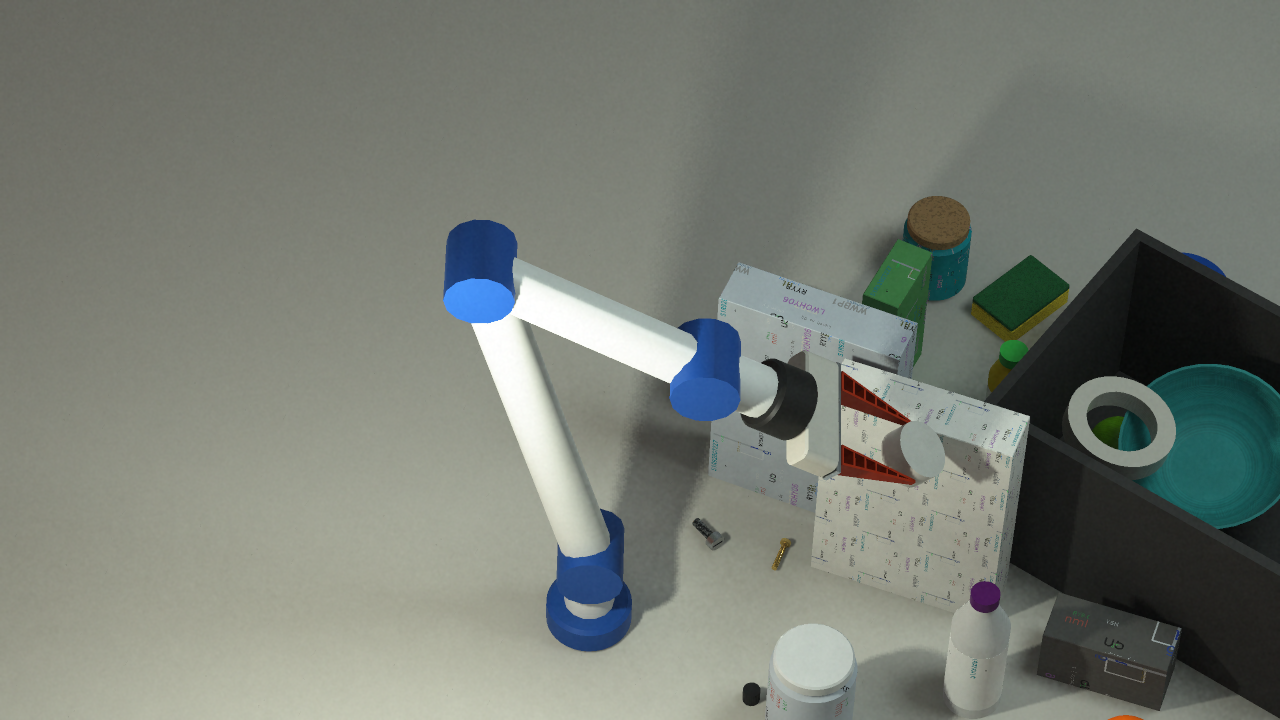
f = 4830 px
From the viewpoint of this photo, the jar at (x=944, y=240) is 5.2 meters away.
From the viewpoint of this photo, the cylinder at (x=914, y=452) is 4.8 meters away.
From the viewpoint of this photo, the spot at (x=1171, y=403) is 5.1 meters away.
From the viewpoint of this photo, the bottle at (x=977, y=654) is 4.9 meters away.
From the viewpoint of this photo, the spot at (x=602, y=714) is 4.9 meters away.
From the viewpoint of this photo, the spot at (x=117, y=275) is 5.3 meters away.
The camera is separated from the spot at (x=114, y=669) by 5.0 meters.
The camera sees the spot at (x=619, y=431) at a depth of 5.2 meters.
